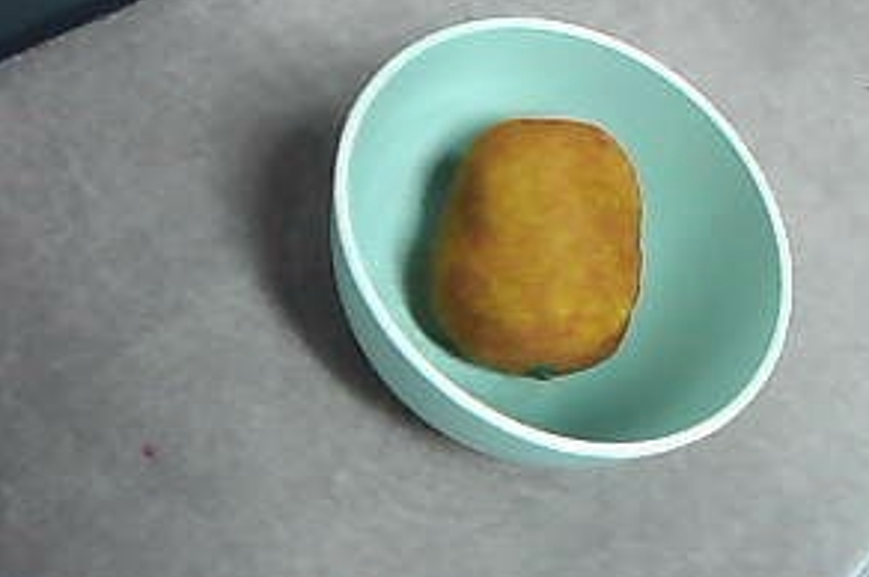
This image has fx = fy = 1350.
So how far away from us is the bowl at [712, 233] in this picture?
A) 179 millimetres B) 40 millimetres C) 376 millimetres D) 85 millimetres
C) 376 millimetres
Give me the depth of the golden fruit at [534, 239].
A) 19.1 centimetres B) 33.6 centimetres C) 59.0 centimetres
B) 33.6 centimetres
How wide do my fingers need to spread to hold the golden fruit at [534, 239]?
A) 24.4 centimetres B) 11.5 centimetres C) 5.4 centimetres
C) 5.4 centimetres
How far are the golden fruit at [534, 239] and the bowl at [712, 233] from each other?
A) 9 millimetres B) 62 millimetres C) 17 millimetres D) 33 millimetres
B) 62 millimetres
